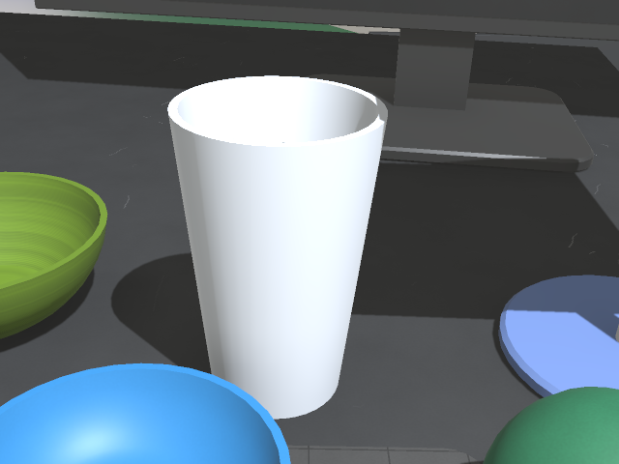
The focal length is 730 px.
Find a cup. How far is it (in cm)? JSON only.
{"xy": [277, 226], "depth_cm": 22.3}
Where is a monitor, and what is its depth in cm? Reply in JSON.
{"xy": [436, 72], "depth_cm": 55.2}
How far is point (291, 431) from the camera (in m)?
0.26
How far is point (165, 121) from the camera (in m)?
0.55
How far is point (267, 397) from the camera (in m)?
0.26
